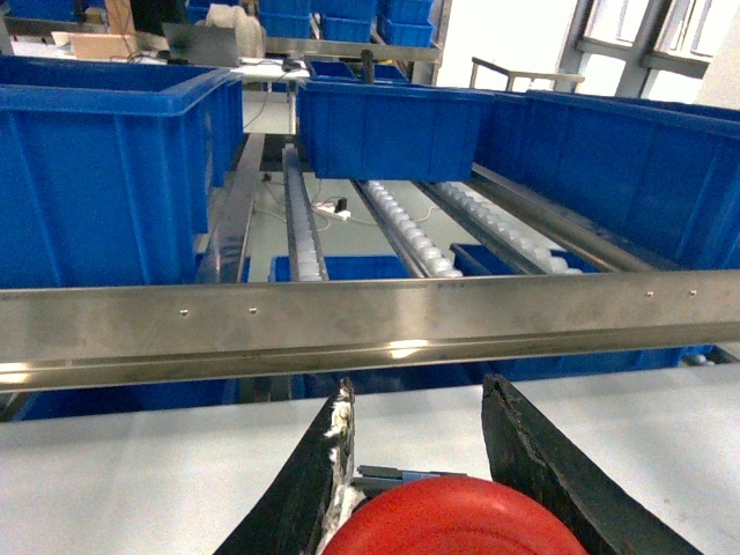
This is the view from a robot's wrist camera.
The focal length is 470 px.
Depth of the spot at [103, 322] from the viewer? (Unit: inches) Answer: 14.7 in
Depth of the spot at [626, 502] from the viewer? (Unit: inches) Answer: 2.6 in
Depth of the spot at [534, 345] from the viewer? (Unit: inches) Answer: 20.0 in
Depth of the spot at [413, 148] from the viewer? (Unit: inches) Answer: 35.0 in
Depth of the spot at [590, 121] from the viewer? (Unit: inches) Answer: 28.3 in
